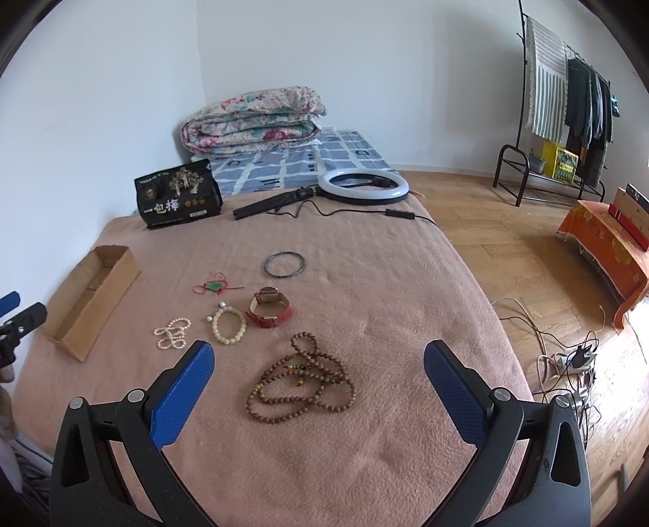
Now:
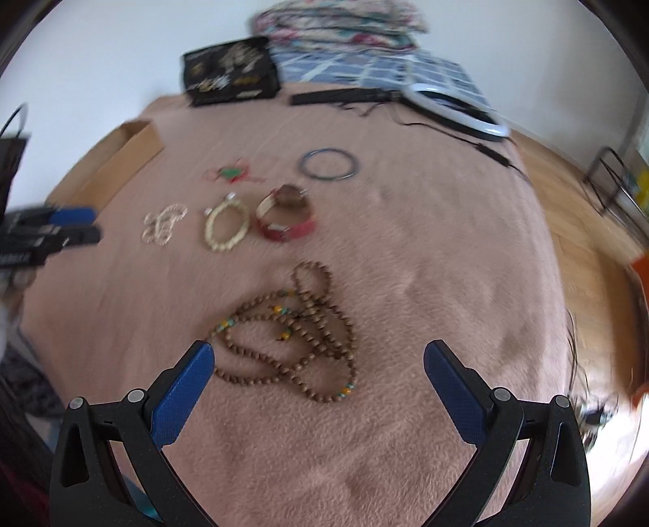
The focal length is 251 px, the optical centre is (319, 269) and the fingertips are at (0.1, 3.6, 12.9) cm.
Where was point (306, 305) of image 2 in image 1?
[307, 358]
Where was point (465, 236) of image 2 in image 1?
[392, 284]
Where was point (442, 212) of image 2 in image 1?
[373, 275]
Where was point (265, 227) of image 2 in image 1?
[260, 319]
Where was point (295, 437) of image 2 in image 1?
[333, 440]
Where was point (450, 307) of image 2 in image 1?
[397, 330]
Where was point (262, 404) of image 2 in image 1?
[303, 428]
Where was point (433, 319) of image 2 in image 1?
[388, 341]
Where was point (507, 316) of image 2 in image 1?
[439, 321]
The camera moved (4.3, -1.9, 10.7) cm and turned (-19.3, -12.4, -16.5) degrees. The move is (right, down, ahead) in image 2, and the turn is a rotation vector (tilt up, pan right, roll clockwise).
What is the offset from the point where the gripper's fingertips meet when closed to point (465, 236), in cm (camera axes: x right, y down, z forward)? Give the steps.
In image 1: (392, 284)
Lens distortion: too large to triangulate
Estimated depth ≈ 23.0 cm
Right of the camera ≈ 15.4 cm
Down from the camera ≈ -3.5 cm
From the fingertips = (right, down, depth) - fingertips = (15.4, -3.5, 23.0) - (0.1, 3.6, 12.9) = (15.3, -7.1, 10.1) cm
Between the fingers? no
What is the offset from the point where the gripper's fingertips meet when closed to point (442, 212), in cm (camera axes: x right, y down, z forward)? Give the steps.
In image 1: (373, 275)
Lens distortion: too large to triangulate
Estimated depth ≈ 24.6 cm
Right of the camera ≈ 13.5 cm
Down from the camera ≈ -6.3 cm
From the fingertips = (right, down, depth) - fingertips = (13.5, -6.3, 24.6) - (0.1, 3.6, 12.9) = (13.4, -9.9, 11.7) cm
Between the fingers? no
